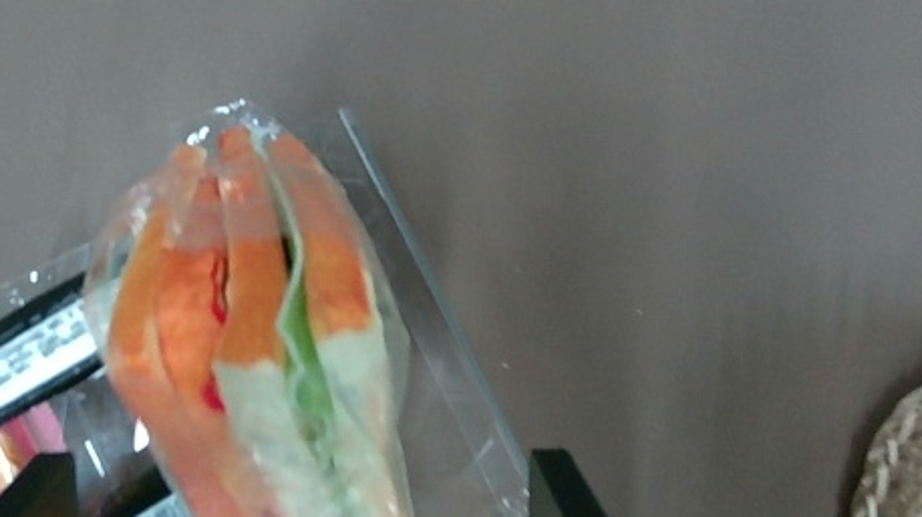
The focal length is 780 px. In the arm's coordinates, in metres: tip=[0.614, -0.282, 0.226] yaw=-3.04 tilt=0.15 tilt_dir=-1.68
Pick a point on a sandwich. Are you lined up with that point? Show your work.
Sandwich: pixel (258, 391)
Where the gripper would land: (311, 448)
Gap right in the picture: about -0.009 m
Gap up in the picture: about 0.016 m
Picture right, in the arm's axes = (cos(yaw), sin(yaw)) = (cos(-3.04), sin(-3.04)) = (-0.995, -0.101)
Picture up, in the arm's axes = (-sin(yaw), cos(yaw)) = (0.101, -0.995)
Move = gap right * picture right + gap up * picture up = -0.009 * (-0.995, -0.101) + 0.016 * (0.101, -0.995) = (0.011, -0.015) m
Target = tip + move = (0.614, -0.282) + (0.011, -0.015) = (0.625, -0.297) m
Distance to move = sqrt(0.011^2 + (-0.015)^2) = 0.019 m
Lined up (within 0.02 m)? 0.019 < 0.02, so yes
